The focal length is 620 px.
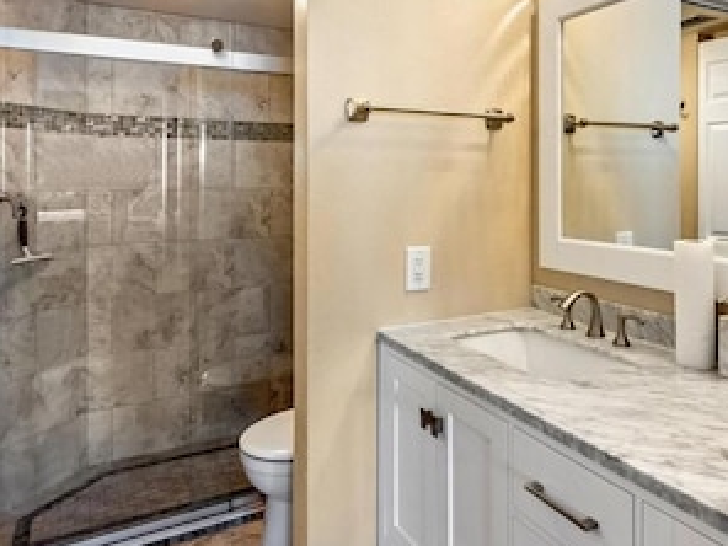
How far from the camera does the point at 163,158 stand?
3.20 m

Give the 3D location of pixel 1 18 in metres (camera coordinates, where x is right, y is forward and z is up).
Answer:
(-1.49, 2.78, 1.09)

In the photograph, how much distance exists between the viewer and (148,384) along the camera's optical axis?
3306mm

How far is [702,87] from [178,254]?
2.59 meters

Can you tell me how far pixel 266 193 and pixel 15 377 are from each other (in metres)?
1.32

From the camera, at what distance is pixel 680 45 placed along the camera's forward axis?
4.74 ft

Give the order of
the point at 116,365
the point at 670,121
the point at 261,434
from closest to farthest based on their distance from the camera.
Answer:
the point at 670,121
the point at 261,434
the point at 116,365

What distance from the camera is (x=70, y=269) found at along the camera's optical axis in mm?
3103

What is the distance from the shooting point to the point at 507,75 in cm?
191

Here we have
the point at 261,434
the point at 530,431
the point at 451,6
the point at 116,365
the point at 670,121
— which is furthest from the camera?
the point at 116,365

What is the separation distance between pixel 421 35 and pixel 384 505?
53.0 inches

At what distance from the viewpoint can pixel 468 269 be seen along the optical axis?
195 cm

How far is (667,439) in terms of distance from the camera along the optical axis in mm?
1028

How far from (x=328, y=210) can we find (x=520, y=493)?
87cm

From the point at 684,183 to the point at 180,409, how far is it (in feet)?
8.76

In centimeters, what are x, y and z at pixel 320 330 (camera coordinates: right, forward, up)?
(-10, 178, -14)

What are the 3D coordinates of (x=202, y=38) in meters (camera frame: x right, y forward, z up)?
(-0.79, 3.22, 1.21)

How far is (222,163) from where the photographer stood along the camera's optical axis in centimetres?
331

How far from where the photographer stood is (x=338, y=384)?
1816mm

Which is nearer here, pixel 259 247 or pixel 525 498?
pixel 525 498

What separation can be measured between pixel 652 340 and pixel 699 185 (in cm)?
44

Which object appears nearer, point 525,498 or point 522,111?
point 525,498

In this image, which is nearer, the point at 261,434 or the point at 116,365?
the point at 261,434
